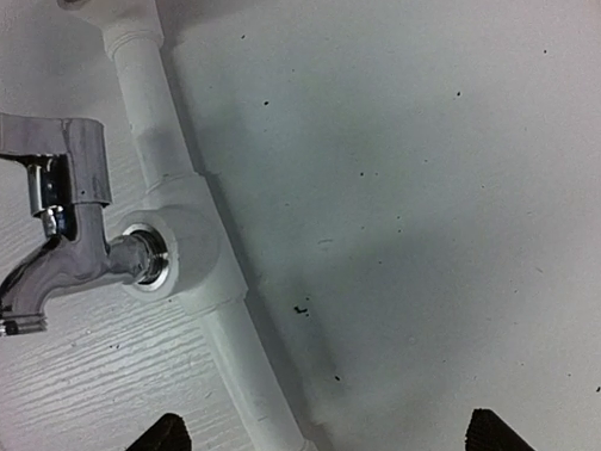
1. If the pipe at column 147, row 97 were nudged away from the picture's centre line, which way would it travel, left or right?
Left.
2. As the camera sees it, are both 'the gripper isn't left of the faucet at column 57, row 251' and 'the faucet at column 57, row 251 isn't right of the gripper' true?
Yes.
